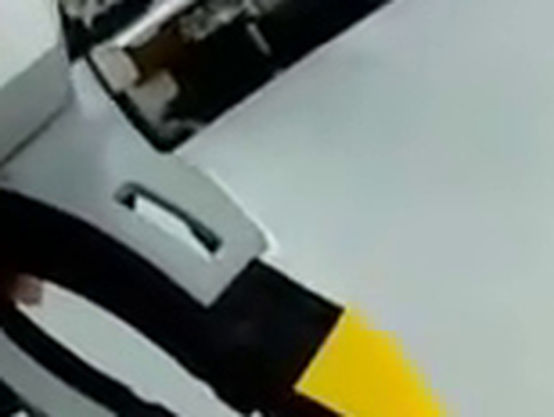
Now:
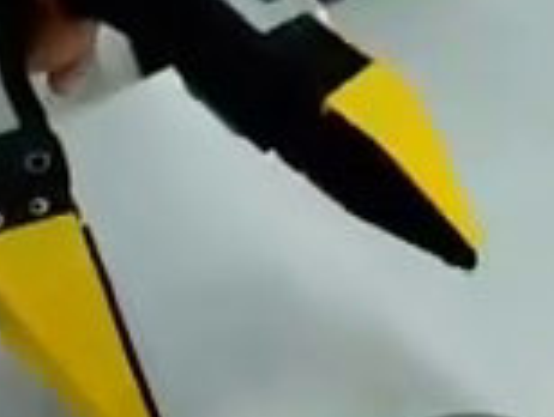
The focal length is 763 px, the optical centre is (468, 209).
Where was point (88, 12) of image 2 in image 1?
moved
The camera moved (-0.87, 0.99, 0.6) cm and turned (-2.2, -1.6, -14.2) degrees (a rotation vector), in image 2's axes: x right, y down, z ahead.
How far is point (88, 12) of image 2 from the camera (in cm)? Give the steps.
Match in image 1: it moved, so can't triangulate
Depth: about 17.8 cm
